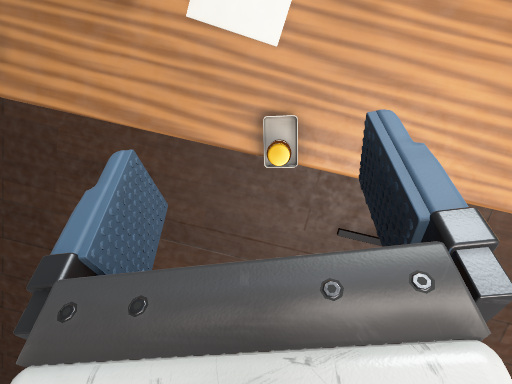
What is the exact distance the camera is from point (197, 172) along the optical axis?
1.52m

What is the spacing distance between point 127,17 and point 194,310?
0.81 metres

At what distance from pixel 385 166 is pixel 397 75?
0.67 meters

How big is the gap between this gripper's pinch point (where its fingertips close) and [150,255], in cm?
5.9

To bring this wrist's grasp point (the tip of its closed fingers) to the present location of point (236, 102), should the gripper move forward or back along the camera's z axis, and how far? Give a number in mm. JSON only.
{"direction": "forward", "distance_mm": 571}

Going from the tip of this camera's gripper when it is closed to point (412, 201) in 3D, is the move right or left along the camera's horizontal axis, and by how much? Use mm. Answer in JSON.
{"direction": "right", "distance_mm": 45}

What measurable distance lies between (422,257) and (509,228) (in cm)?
183.1

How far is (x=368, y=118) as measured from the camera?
4.30 inches

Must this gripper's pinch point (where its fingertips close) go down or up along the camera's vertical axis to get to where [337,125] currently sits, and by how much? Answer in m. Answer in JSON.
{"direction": "up", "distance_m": 0.146}

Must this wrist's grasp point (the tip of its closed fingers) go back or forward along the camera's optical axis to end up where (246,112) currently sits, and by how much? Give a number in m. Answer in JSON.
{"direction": "forward", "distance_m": 0.574}

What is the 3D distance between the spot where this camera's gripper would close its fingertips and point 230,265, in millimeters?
69

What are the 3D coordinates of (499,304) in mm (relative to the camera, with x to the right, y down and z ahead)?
(53, 25, 64)

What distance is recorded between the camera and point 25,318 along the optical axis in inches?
3.05

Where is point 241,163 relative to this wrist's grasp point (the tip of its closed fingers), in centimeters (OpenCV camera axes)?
(-7.2, -13.3, 135.3)

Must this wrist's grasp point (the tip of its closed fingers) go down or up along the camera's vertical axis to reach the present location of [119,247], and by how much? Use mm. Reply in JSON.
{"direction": "down", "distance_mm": 32}

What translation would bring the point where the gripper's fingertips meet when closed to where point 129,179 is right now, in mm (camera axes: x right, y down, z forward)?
(-49, 7, -14)

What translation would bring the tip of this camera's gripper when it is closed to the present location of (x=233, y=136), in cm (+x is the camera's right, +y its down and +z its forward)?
(-5.4, -12.5, 59.0)

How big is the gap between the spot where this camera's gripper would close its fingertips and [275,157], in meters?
0.49

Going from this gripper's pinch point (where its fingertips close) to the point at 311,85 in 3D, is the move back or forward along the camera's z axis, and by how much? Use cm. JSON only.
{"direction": "forward", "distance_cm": 54.6}

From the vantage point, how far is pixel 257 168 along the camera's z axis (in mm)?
1482
